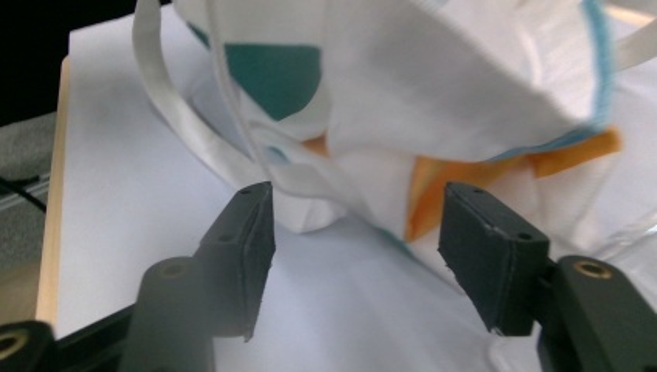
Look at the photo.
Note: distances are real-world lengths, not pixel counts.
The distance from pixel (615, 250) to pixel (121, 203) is 30 cm.
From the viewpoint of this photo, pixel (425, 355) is 16 cm away.
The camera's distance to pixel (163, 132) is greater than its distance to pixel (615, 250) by 10 cm.
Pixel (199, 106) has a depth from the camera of 29 cm.
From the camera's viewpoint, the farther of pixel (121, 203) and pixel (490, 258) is pixel (121, 203).
